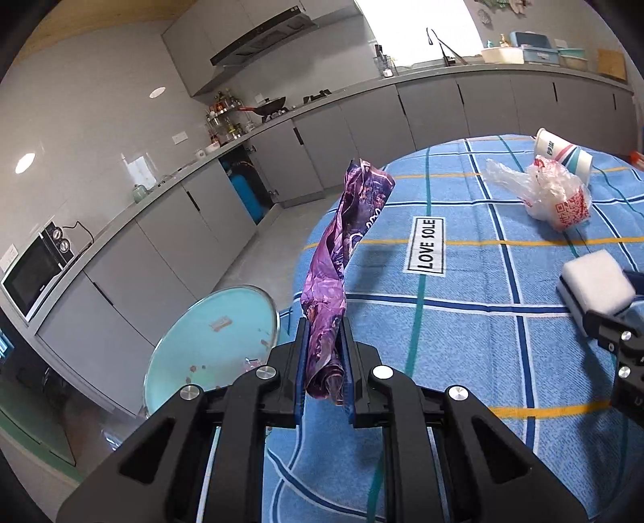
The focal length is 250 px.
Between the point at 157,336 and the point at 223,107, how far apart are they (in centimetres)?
227.1

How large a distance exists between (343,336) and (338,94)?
185.2cm

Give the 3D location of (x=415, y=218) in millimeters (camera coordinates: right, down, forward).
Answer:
(109, -54, 275)

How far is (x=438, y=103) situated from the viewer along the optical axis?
1.320 m

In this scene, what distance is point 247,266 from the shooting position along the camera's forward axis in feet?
5.601

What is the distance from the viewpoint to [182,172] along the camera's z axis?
128.8 centimetres

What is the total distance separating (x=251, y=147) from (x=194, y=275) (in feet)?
4.065

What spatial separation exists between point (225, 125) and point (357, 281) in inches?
107.91

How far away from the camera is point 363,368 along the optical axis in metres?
0.081

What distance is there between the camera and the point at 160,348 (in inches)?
11.86

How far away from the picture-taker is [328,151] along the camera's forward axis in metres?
1.825

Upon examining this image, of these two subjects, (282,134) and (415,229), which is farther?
(282,134)

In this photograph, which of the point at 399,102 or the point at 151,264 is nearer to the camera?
the point at 151,264

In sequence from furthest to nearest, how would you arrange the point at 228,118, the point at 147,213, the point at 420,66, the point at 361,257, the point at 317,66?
1. the point at 228,118
2. the point at 317,66
3. the point at 420,66
4. the point at 147,213
5. the point at 361,257

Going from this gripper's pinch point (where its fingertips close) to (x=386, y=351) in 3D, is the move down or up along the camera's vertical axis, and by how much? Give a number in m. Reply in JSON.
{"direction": "down", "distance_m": 0.024}

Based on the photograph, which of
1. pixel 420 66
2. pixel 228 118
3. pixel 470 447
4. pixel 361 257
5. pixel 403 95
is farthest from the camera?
pixel 228 118

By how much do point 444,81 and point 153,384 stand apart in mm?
1996

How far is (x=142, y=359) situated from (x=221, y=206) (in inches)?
44.30

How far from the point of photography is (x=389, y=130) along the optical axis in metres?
1.576

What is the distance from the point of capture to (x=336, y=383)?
9.2 cm

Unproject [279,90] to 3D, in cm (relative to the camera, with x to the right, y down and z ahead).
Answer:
(-42.8, -173.7, 201.4)

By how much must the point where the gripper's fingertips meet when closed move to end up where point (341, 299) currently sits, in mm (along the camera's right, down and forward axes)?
(10, -16, 5)

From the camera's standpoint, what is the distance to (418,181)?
0.339m

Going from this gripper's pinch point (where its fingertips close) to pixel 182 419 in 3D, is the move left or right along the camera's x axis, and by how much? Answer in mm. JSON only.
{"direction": "left", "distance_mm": 38}

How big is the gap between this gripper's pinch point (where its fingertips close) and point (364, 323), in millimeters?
62

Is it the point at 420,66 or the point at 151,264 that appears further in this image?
the point at 420,66

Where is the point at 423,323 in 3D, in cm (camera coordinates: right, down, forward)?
(7.2, 4.2, 16.4)
